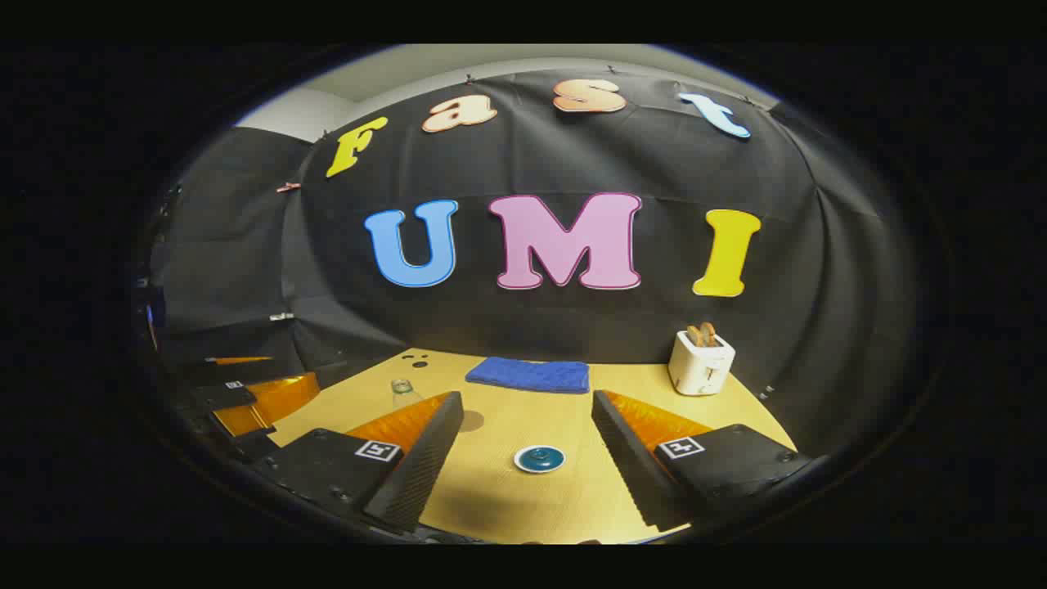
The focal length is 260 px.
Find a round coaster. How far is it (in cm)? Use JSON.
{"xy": [540, 459], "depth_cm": 40.8}
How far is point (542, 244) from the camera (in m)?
0.693
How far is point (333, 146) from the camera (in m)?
0.662
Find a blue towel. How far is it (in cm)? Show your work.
Location: (554, 377)
Edges: (471, 371), (588, 378)
Span in the image = √((588 - 471)² + (378 - 371)²) = 117 px
True span ≈ 35.6 cm
Distance = focal length · true span / span in the image = 260 · 35.6 / 117 = 79.1 cm
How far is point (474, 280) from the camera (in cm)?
76.3
